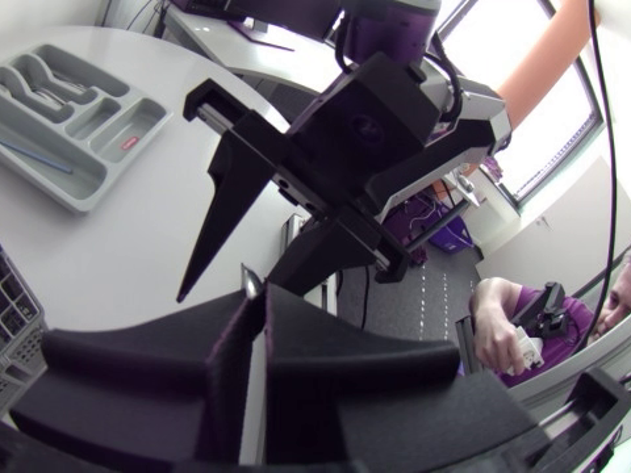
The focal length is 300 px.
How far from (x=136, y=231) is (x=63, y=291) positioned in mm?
129

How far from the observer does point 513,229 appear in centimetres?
301.9

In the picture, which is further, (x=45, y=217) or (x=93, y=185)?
(x=93, y=185)

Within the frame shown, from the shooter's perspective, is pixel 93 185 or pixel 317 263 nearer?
pixel 317 263

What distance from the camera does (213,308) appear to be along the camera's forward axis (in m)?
0.082

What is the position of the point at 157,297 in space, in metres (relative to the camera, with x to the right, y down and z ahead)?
(-0.185, 0.077, 0.314)

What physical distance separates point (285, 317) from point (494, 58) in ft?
9.429

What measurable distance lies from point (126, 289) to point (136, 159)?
223 mm

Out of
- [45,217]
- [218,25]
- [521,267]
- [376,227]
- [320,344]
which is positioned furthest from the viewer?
[521,267]

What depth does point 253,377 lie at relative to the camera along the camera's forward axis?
13.06 inches

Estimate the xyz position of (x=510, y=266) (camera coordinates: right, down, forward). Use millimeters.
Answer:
(2209, 366, 2823)

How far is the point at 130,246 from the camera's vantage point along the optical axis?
12.74 inches

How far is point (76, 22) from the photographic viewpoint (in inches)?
23.93

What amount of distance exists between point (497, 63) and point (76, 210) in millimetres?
2920

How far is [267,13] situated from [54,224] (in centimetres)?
119.5

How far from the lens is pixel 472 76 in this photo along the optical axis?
206.2cm

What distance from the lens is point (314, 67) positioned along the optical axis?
130.5cm

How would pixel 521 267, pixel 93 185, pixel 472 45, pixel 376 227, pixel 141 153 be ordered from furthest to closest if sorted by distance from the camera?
pixel 521 267 > pixel 472 45 > pixel 141 153 > pixel 93 185 > pixel 376 227

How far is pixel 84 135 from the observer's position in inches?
13.39

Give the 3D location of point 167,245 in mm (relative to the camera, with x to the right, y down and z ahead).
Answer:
(-194, 14, 360)

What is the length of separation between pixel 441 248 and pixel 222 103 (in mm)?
2916

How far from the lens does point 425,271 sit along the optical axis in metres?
2.310

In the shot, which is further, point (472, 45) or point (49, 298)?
point (472, 45)
